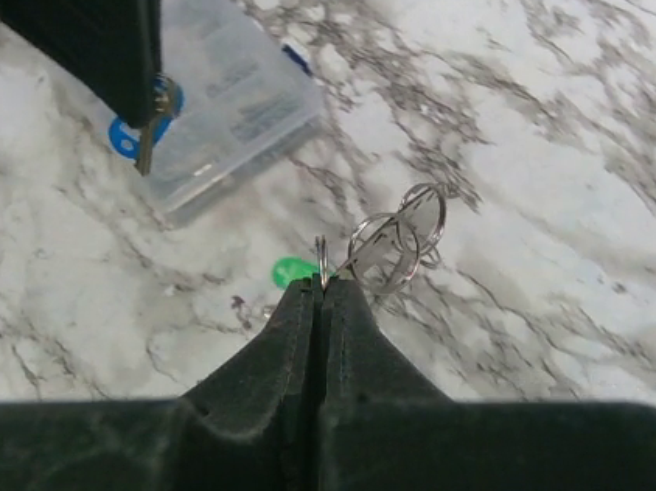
Say the depth of the point at column 25, row 462. Report lengths in m. Number only. 0.032
How far does the camera sit from the point at column 591, row 13 in m? Number only. 0.479
How far does the point at column 38, row 292 lie from the point of view of this shot in m? Number only. 0.410
